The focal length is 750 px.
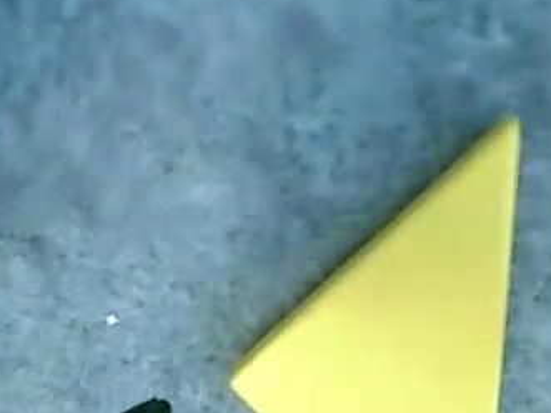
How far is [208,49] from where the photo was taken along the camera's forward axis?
0.130 meters

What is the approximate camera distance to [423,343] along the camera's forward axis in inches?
5.32

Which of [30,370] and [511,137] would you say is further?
[30,370]

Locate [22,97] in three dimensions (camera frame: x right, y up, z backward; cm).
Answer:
(-4.6, 2.0, -13.6)

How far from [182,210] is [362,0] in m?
0.047

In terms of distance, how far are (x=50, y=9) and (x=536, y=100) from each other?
8.3 cm

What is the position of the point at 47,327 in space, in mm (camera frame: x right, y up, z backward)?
(-46, -24, -147)

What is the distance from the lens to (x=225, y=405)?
146 mm

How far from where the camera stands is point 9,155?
13.9 cm

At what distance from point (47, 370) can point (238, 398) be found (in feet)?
0.132

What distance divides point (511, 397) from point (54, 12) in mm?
106

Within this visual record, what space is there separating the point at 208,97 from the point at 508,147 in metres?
0.050

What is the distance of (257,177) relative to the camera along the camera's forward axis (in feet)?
0.441

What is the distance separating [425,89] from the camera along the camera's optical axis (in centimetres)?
12.8

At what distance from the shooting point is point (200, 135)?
134 millimetres

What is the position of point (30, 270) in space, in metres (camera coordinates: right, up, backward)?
(-0.048, -0.012, -0.145)

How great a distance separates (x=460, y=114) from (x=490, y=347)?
41 millimetres

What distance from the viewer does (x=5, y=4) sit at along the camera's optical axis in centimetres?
13.3

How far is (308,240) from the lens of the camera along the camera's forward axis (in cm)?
13.6
